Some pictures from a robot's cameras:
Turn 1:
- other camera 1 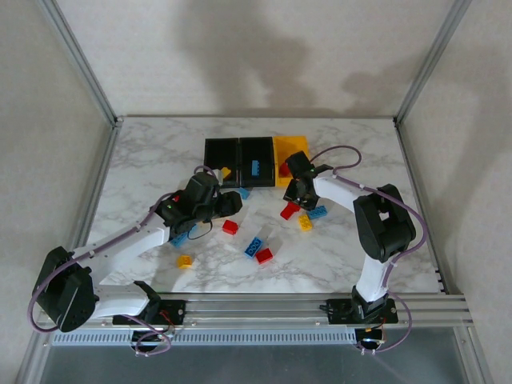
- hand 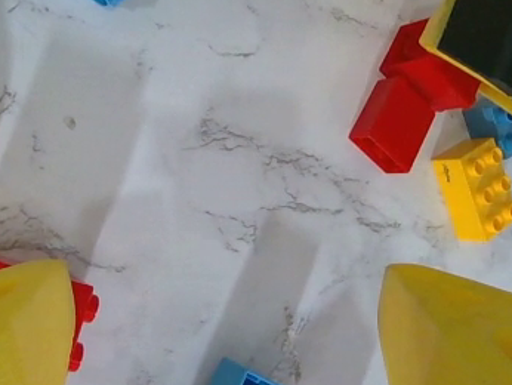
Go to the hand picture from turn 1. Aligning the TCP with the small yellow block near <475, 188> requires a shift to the right.
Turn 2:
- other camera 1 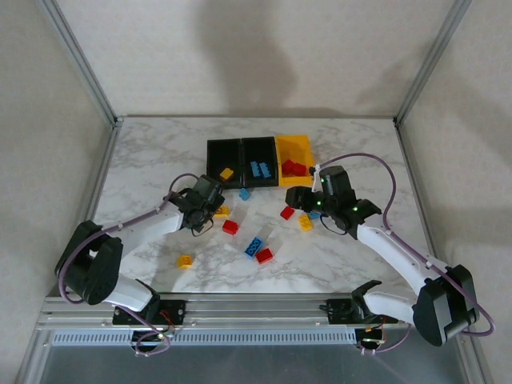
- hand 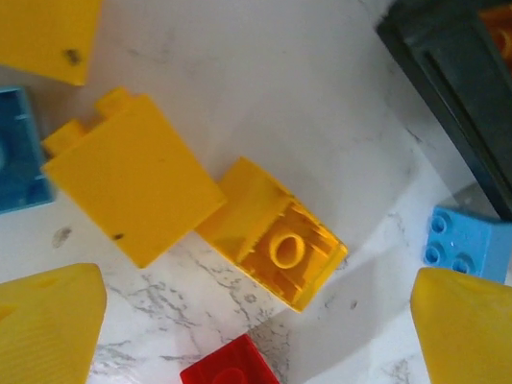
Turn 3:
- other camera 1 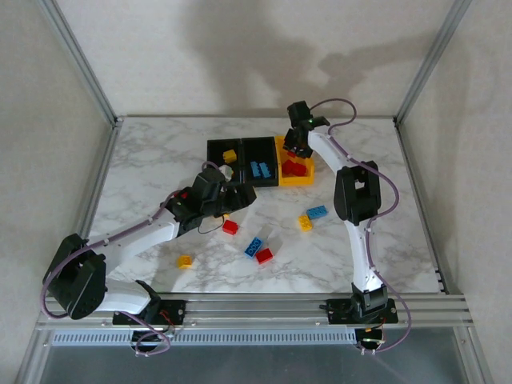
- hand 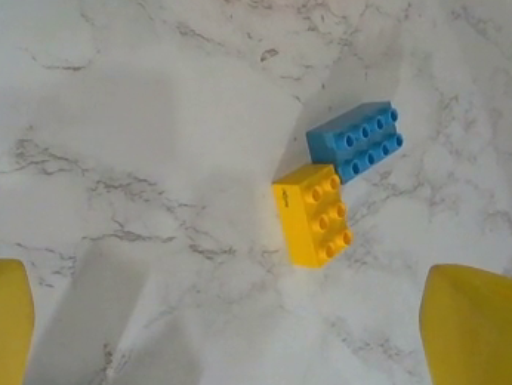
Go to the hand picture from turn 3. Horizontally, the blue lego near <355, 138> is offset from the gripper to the right.
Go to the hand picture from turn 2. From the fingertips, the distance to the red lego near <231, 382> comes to 7 cm.
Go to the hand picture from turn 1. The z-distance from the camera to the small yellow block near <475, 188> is 30 cm.
